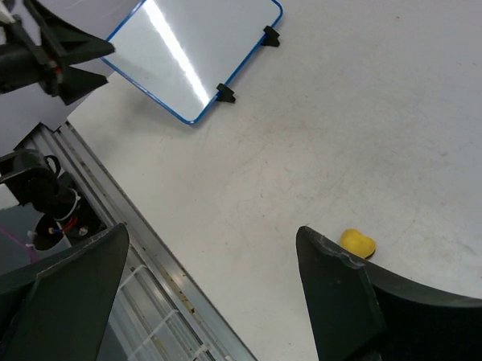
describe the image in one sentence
A wrist-camera view of a pale tabletop with a small rounded object near the dark gripper fingers, a glossy board with colored edging at the top left, and metal rails and other robot hardware along the left.

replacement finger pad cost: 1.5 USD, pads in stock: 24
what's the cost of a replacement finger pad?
1.5 USD

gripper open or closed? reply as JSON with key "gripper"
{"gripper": "open"}

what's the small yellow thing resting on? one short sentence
The yellow thing is on the white tabletop.

How far forward must the end effector still travel before its fingertips draw even with the rail at pixel (168, 281)? Answer in a sentence.
The gripper's remaining advance to be level with the rail at pixel (168, 281) is 11.6cm.

